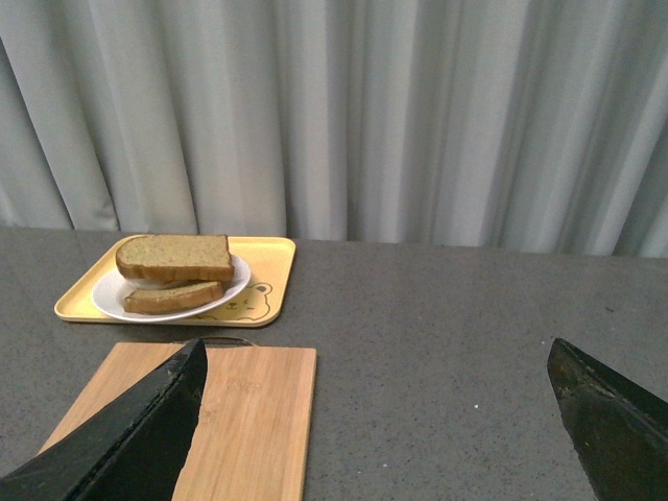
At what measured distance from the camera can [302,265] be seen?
674mm

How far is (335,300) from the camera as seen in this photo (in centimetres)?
59.2

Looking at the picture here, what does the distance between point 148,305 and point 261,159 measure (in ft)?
0.956

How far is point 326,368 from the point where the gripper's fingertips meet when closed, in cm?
38.9

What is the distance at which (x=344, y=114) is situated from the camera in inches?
25.53

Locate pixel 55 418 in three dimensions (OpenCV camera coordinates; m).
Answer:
(-0.283, 0.165, 0.419)

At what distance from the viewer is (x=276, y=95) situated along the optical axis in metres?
0.635

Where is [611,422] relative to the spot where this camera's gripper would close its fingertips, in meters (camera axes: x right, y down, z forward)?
(0.046, 0.010, -0.021)

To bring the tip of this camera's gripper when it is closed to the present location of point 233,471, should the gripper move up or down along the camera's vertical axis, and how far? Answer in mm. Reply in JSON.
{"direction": "down", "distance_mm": 160}

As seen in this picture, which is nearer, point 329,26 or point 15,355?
point 15,355

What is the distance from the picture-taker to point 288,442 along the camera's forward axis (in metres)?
0.372

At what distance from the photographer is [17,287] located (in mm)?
625

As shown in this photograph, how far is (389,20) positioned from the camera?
58.5 centimetres

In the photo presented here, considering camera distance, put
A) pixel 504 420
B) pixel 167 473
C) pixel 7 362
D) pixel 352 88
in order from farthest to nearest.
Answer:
pixel 352 88 > pixel 7 362 > pixel 504 420 > pixel 167 473

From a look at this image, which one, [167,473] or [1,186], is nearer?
[167,473]

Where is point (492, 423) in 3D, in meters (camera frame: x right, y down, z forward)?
(0.158, 0.168, 0.412)

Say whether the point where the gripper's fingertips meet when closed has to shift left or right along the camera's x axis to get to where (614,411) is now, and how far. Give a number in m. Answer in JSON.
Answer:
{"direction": "right", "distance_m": 0.046}

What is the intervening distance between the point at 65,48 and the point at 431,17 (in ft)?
1.772

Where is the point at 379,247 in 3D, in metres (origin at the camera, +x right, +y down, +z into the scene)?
(0.078, -0.013, 0.726)

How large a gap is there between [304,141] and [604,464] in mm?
635

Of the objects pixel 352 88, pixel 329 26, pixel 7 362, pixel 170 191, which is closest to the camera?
pixel 7 362

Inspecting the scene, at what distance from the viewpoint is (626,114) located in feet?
2.033

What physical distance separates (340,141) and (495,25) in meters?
0.269

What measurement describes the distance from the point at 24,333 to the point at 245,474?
1.270 feet

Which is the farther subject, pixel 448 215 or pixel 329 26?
pixel 448 215

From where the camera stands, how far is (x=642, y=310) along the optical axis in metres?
0.572

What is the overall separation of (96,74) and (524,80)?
25.33 inches
